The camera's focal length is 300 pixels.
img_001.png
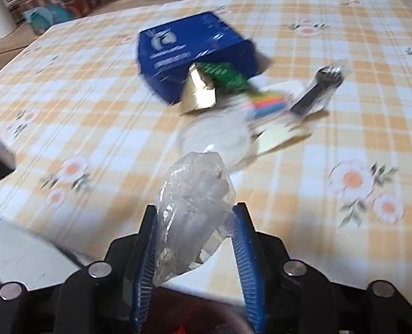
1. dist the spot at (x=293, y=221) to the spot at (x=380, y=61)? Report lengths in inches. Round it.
10 inches
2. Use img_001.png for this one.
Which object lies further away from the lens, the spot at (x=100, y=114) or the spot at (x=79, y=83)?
The spot at (x=79, y=83)
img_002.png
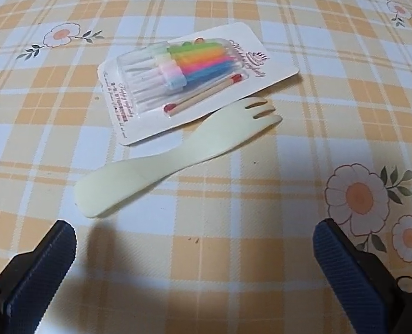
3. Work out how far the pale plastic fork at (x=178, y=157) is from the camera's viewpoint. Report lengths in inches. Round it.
6 inches
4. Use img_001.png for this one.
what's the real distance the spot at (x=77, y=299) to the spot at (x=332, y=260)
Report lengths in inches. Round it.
7 inches
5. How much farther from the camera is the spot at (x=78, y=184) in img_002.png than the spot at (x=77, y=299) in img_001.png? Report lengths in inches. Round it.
3 inches
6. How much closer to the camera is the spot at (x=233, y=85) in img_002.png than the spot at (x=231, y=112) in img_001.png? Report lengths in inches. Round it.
5 inches
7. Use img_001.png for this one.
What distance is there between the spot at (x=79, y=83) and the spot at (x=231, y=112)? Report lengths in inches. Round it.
10 inches
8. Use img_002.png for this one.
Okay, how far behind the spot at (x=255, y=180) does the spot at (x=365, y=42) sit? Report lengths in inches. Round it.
2 inches
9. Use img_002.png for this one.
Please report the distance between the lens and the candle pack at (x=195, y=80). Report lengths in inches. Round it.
6 inches
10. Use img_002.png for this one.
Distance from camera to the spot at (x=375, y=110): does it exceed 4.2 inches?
Yep
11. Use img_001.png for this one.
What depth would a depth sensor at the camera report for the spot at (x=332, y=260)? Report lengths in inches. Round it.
7 inches
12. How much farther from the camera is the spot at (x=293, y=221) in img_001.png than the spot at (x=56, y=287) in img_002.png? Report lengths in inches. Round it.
5 inches
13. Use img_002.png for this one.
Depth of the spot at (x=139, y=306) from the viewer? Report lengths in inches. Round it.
4 inches
